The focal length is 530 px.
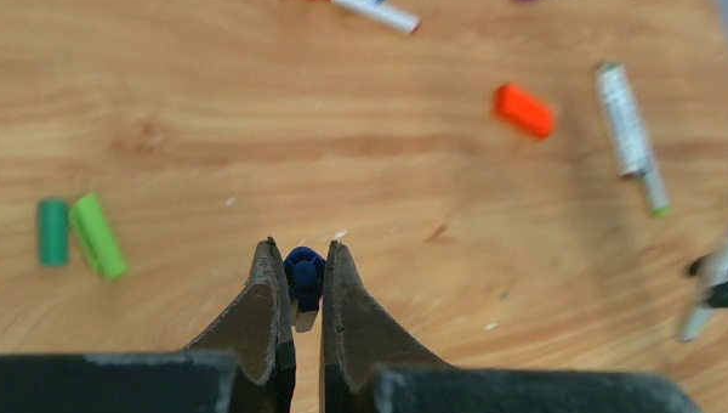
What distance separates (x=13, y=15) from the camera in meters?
0.246

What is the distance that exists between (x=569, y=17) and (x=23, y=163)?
0.466 metres

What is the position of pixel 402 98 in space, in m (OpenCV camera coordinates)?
(0.026, -0.075, 0.368)

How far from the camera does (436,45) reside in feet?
1.309

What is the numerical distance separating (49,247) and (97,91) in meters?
0.086

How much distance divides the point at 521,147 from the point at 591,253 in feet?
0.335

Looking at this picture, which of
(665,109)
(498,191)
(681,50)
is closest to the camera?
(498,191)

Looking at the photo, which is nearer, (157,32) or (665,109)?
(157,32)

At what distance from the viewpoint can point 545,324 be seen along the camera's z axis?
1.280 ft

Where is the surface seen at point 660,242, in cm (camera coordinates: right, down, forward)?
(26.0, 3.1, 48.8)

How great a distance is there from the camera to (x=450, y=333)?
0.344 metres

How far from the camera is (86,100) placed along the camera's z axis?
256 mm

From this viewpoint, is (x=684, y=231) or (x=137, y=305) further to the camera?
(x=684, y=231)

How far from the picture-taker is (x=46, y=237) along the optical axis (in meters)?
0.225

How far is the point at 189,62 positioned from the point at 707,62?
0.592 metres

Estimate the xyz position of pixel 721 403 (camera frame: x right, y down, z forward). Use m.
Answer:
(0.302, 0.168, 0.477)

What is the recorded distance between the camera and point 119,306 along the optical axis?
244mm

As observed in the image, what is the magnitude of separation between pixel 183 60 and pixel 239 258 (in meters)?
0.117

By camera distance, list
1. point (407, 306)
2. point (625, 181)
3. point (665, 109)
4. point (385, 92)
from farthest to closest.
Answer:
point (665, 109) → point (625, 181) → point (385, 92) → point (407, 306)

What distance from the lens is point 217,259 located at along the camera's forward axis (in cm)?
27.5

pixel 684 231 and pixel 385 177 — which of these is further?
pixel 684 231

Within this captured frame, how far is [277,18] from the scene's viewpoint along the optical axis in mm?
329

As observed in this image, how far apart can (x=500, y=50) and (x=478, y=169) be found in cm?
11.3
